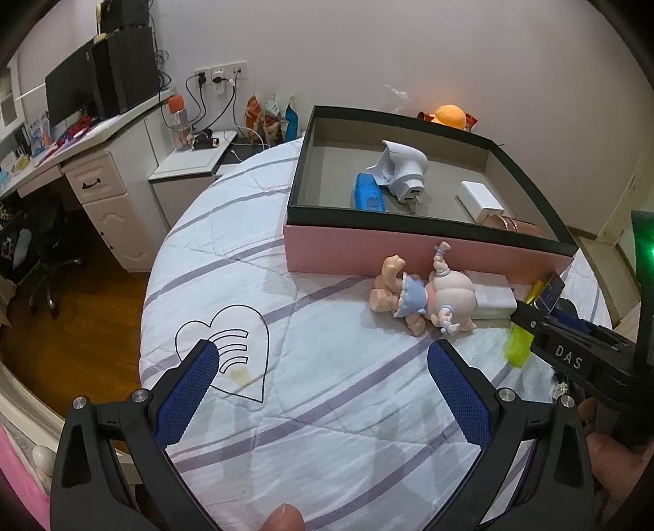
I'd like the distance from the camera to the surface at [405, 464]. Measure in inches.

4.2

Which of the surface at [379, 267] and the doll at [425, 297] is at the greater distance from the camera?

surface at [379, 267]

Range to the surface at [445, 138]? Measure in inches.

12.0

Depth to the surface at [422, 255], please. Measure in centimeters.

16.7

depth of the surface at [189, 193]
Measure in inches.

34.9

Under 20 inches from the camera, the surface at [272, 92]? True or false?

false

